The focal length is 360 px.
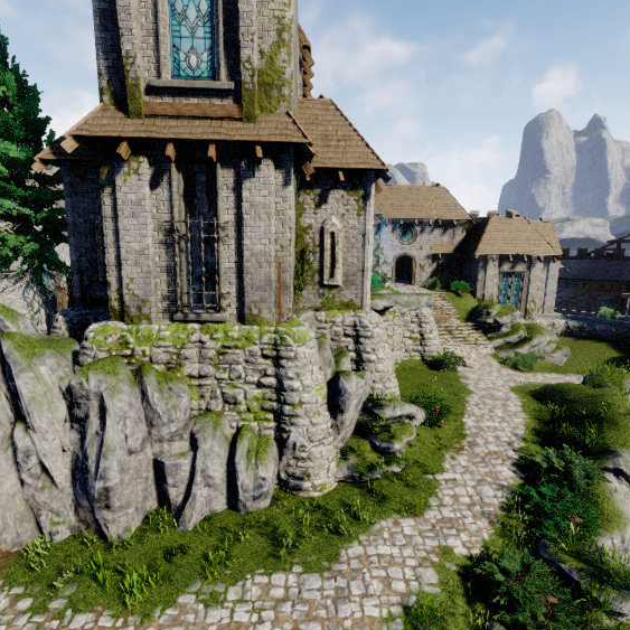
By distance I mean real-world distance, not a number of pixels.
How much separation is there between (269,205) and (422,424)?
34.1ft

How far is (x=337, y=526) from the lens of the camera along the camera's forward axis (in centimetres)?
1005

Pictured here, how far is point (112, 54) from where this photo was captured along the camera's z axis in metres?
10.8

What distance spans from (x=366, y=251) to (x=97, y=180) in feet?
35.7

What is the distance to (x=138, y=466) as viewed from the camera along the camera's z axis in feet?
33.3

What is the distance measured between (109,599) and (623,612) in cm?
1118

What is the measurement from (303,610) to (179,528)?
13.4 feet

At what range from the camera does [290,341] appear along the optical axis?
11.4 meters

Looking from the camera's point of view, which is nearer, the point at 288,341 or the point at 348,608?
the point at 348,608

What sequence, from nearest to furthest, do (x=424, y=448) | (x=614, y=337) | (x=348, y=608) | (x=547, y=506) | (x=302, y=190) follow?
(x=348, y=608), (x=547, y=506), (x=424, y=448), (x=302, y=190), (x=614, y=337)

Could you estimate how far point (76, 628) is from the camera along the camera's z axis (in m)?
7.48

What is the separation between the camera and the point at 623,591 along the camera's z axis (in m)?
7.86

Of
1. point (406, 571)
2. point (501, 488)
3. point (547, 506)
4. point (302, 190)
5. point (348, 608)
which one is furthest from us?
point (302, 190)

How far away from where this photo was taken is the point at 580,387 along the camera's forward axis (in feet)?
53.1

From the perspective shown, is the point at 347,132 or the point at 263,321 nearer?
the point at 263,321

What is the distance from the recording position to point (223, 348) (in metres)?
11.7

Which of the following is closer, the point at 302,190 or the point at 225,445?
the point at 225,445

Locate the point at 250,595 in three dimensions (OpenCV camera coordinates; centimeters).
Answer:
(-144, 630, 812)

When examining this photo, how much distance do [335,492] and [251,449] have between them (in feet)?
9.96

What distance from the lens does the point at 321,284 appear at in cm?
1483

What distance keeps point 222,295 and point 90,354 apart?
14.3ft

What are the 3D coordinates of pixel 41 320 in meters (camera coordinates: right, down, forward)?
(-35.26, 0.71, 47.02)

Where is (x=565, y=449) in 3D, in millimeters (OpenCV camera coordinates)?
(8576, 4582, 12106)
